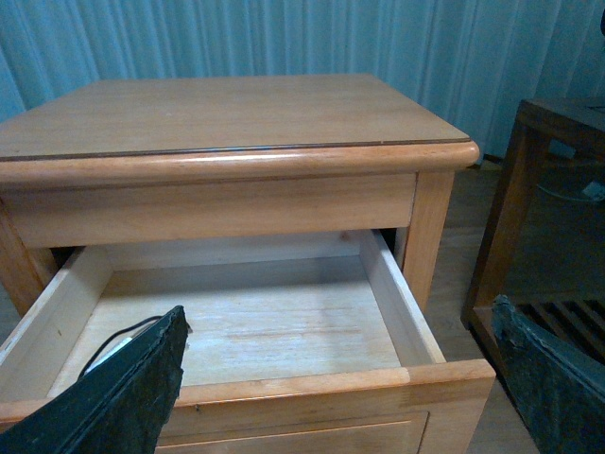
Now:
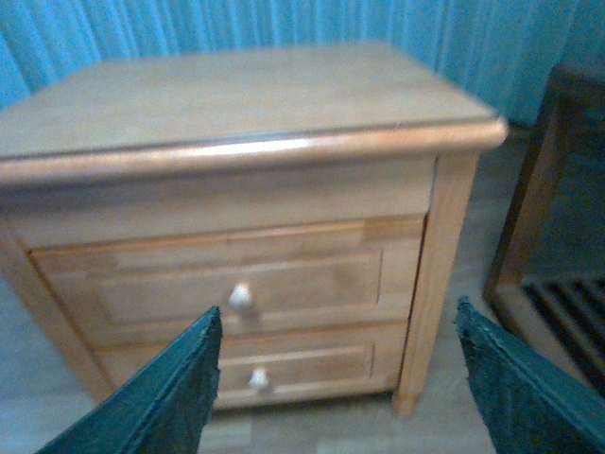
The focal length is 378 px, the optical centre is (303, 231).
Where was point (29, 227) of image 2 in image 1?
[32, 226]
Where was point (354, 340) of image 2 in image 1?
hidden
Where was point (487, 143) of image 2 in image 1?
[462, 161]
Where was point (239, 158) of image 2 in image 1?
[238, 166]
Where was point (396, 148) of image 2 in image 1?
[381, 162]
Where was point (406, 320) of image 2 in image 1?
hidden
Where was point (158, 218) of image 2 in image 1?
[157, 222]
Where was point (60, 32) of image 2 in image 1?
[60, 54]
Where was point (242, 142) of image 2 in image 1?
[241, 152]
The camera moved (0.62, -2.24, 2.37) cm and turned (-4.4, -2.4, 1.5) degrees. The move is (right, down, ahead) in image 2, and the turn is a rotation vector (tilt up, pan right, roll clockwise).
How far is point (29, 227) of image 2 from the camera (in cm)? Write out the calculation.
In image 1: (32, 226)
Lens distortion: small
With the camera's turn undone = (32, 226) rotated by (4.4, 2.4, -1.5) degrees = (54, 204)
Shift in x = 54 - 29 = 25 px
Pixels from centre = 54 - 303 = -249 px
Depth = (focal length · move right - pixels from centre · move ahead) / shift = (378 · 0.62 - (-249) · 2.37) / 25 = (234.36 - (-590.13)) / 25 = 824.49 / 25 = 33.0 cm
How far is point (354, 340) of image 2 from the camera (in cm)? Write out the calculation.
In image 1: hidden, so can't triangulate
Depth ≈ 47.9 cm
